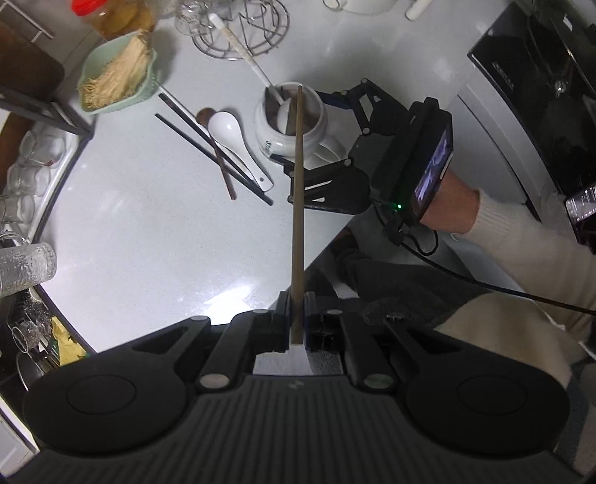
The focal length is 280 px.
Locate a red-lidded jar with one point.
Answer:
(111, 13)

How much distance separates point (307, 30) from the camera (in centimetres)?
38.6

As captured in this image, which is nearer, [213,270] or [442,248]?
[213,270]

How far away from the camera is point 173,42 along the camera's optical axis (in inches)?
14.51

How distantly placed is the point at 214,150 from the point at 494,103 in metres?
0.550

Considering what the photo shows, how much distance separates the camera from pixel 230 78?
384 millimetres

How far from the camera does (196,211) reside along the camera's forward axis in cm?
39.7

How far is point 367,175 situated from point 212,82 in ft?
0.989

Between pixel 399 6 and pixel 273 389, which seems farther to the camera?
pixel 399 6

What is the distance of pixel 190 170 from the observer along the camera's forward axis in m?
0.391

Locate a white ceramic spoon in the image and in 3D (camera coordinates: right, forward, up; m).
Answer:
(232, 141), at (-0.095, 0.386, 0.135)

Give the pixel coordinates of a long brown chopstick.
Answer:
(298,208)

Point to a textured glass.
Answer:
[22,266]

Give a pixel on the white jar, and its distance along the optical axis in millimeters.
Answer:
(286, 139), 281 millimeters

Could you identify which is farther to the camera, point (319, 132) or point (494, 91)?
point (494, 91)

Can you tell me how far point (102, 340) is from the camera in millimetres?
398

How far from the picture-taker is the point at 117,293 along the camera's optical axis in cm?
39.5

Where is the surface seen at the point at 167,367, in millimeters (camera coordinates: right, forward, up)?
(-34, 61, -35)

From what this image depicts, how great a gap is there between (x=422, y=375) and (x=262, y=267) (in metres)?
0.362

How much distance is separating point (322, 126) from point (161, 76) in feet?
1.007

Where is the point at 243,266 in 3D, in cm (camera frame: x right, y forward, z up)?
(-7.9, 40.8, -4.8)

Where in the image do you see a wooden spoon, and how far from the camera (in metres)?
(219, 156), 0.388 metres

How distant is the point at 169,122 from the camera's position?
1.253 feet
